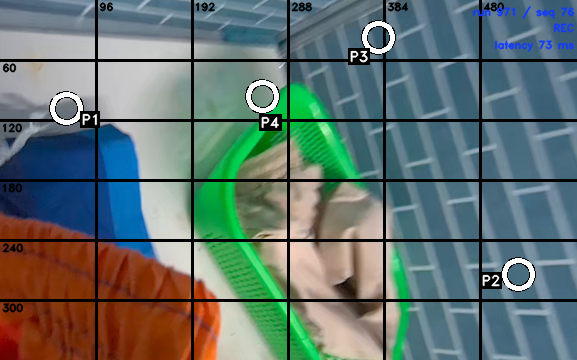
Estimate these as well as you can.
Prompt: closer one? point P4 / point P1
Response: Point P1

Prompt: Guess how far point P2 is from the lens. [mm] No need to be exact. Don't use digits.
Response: Seven hundred three millimetres

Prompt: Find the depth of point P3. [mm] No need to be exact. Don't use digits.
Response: Seven hundred five millimetres

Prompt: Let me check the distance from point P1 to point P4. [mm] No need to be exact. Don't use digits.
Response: Three hundred fifty-three millimetres

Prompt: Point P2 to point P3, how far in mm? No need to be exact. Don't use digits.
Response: Three hundred seventy-eight millimetres

